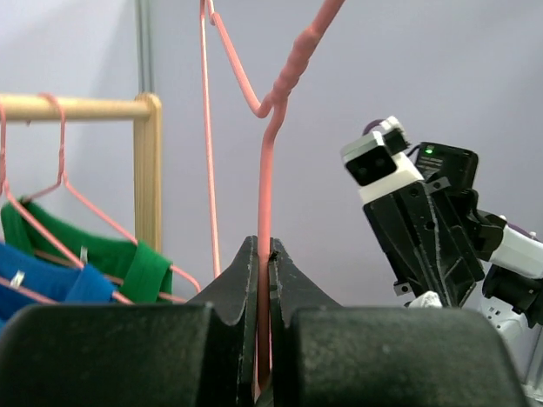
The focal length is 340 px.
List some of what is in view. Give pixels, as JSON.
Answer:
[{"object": "pink hanger", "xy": [266, 193]}]

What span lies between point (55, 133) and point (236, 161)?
41.3 centimetres

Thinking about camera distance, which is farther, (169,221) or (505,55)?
(169,221)

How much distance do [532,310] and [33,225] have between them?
2.348 feet

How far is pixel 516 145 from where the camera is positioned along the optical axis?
0.68 m

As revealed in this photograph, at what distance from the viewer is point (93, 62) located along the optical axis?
786 millimetres

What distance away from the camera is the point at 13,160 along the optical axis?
641mm

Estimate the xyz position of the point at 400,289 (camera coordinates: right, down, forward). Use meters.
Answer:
(0.119, 0.079, 0.311)

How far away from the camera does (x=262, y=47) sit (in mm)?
813

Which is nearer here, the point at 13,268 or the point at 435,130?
the point at 13,268

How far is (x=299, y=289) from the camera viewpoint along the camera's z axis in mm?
90

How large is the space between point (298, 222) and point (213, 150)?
29.8 cm

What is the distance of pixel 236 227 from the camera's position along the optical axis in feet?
3.11

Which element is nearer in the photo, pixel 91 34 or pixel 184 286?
pixel 91 34

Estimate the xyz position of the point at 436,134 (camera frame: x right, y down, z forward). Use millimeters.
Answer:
(357, -150, 730)

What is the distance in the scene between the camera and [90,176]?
81.3cm

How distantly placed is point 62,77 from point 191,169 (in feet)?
1.21

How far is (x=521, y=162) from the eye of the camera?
684 mm
